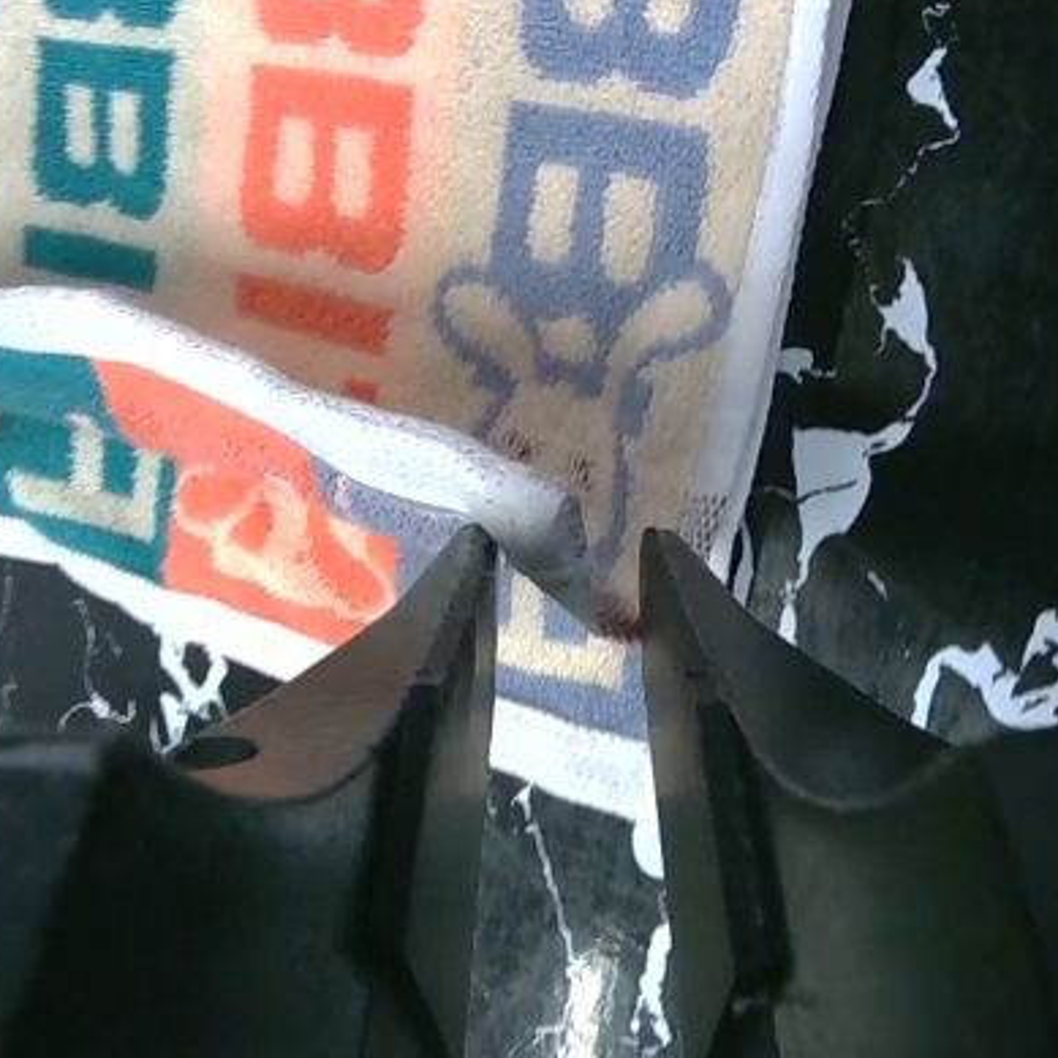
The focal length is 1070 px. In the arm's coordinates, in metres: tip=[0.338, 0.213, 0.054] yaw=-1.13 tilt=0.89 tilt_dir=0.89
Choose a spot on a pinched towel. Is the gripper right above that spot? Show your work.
Pinched towel: pixel (401, 72)
Going straight down, the gripper lands at: (669, 514)
Error right in the picture ≈ -0.051 m
Error up in the picture ≈ 0.078 m
Picture right, in the arm's axes = (cos(yaw), sin(yaw)) = (cos(-1.13), sin(-1.13)) = (0.427, -0.904)
Picture up, in the arm's axes = (-sin(yaw), cos(yaw)) = (0.904, 0.427)
Move = error right × picture right + error up × picture up = -0.051 × (0.427, -0.904) + 0.078 × (0.904, 0.427) = (0.049, 0.079) m
Goal = tip + move = (0.338, 0.213) + (0.049, 0.079) = (0.387, 0.292) m
Length of the move = √(0.049² + 0.079²) = 0.093 m
Lined up (within 0.02 m)? 0.093 ≥ 0.02, so no
